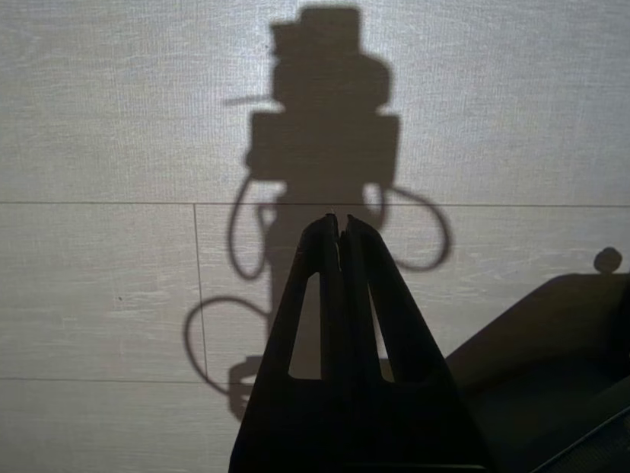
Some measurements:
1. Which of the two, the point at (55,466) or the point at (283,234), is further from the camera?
Looks like the point at (55,466).
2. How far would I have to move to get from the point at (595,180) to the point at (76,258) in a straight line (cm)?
approx 48.2 cm
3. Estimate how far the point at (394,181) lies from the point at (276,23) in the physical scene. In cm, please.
About 16.5 cm, straight-line.
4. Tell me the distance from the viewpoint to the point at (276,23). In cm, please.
40.4 cm.
